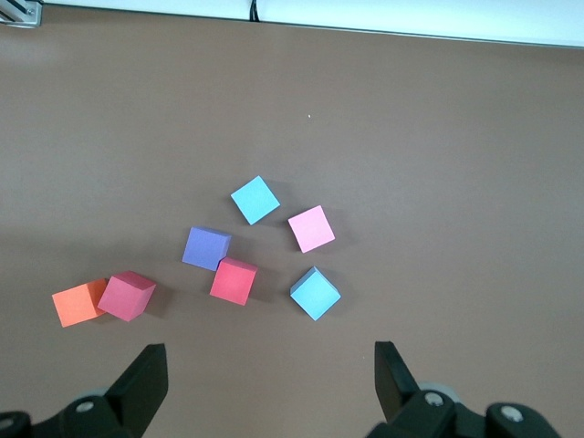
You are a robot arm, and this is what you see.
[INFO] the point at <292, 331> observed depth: 647 mm
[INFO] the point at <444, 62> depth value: 632 mm
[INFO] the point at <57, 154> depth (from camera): 645 mm
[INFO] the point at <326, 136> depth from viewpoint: 638 mm
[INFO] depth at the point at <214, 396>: 650 mm
